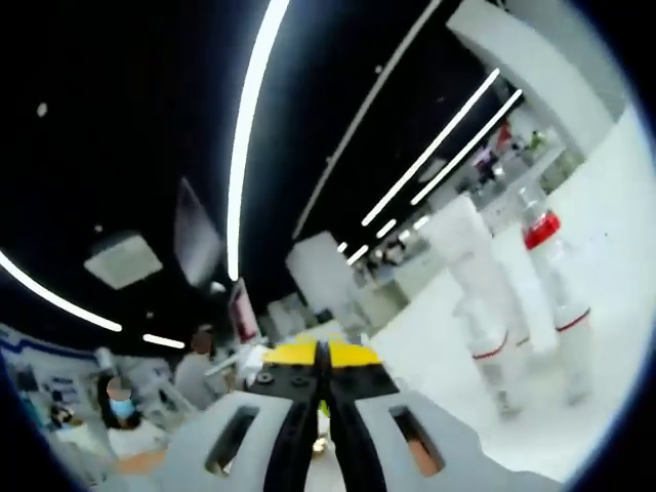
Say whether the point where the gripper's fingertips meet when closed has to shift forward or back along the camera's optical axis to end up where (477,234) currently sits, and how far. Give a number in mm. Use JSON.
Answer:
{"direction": "forward", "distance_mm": 24}

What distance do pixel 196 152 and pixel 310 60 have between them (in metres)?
1.61

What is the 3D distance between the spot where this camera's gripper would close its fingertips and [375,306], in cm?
359.2

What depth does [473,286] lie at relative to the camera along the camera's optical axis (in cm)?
15.2

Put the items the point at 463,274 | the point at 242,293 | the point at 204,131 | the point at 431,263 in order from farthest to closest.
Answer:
1. the point at 431,263
2. the point at 204,131
3. the point at 242,293
4. the point at 463,274

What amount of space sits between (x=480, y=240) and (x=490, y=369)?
0.10 meters

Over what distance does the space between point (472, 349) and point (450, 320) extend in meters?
0.34

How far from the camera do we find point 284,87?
188.8 centimetres

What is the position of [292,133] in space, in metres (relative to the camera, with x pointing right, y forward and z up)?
(-0.418, 2.553, 1.457)

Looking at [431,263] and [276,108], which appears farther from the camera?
[431,263]

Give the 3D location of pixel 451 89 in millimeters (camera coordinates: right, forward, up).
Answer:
(2182, 2549, 2689)

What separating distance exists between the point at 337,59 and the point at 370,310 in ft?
11.97

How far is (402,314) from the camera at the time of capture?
73.7cm

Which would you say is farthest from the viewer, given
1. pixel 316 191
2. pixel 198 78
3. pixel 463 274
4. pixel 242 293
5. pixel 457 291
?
pixel 316 191

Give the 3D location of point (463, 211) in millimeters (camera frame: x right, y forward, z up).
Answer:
(118, 156, 29)

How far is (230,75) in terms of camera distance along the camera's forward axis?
56.85 inches

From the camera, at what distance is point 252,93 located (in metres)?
1.40

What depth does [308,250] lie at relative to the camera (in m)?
4.81

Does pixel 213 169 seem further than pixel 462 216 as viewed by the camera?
Yes

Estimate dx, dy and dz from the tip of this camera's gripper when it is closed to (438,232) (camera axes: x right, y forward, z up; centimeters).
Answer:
(8.5, 4.0, 6.7)

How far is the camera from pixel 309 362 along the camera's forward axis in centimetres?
8.5

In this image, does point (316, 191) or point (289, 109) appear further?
point (316, 191)

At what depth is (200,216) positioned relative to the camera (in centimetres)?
72.8

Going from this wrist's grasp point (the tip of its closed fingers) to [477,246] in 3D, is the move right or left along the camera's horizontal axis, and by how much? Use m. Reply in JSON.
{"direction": "right", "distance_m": 0.118}

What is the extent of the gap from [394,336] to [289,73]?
2458 mm

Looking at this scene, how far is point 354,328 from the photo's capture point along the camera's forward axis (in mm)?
3504

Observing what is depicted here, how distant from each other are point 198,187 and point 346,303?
11.299 feet
